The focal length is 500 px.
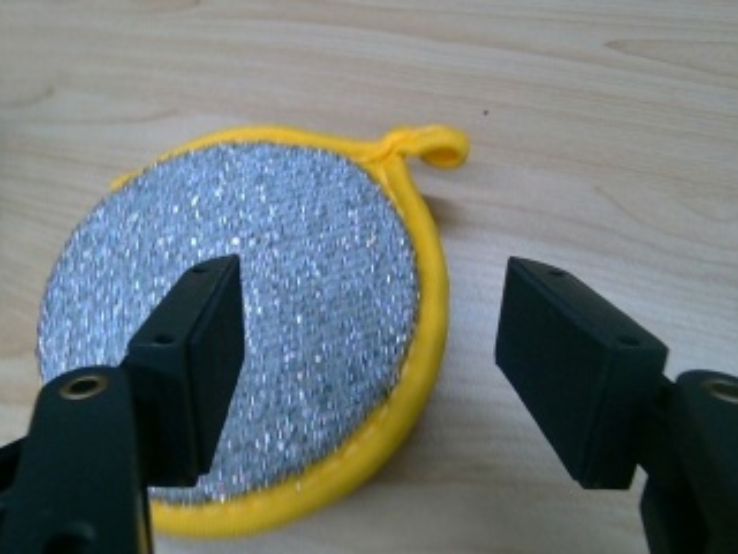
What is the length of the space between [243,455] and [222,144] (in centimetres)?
9.1

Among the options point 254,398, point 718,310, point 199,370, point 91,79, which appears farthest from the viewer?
point 91,79

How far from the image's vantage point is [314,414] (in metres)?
0.118

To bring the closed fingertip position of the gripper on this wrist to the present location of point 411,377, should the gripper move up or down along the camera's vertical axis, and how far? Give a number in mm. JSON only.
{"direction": "down", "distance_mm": 18}

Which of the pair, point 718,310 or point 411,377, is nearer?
point 411,377

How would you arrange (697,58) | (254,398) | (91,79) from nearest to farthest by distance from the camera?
(254,398) < (697,58) < (91,79)

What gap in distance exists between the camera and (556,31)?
0.193m

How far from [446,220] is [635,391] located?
98mm

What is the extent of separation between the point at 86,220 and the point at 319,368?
0.281 ft

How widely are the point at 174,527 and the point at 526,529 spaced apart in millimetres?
88

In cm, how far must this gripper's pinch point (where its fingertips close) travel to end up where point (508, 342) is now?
3.0

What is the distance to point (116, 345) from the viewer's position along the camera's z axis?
0.129m

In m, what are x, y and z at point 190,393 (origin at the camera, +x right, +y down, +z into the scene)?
(-0.025, 0.017, 0.070)

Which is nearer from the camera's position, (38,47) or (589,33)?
(589,33)

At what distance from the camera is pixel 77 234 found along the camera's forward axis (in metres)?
0.143

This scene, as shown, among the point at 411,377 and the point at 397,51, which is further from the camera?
the point at 397,51

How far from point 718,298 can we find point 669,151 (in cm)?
5.1

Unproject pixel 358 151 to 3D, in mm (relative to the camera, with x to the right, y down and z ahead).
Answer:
(-3, -38, 152)

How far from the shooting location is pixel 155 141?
19.2 cm

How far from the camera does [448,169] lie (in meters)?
0.173

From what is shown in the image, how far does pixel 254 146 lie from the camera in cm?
14.8

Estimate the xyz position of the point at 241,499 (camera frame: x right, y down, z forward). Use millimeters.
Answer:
(-30, 52, 115)

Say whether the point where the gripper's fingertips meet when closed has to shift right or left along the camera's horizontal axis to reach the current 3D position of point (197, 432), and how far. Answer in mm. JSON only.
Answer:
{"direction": "left", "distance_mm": 25}

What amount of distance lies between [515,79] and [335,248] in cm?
10.4

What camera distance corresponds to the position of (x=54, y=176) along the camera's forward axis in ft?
0.625

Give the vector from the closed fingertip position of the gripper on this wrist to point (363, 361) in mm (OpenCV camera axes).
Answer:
(-2, 14, 10)

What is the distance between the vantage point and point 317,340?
12.4cm
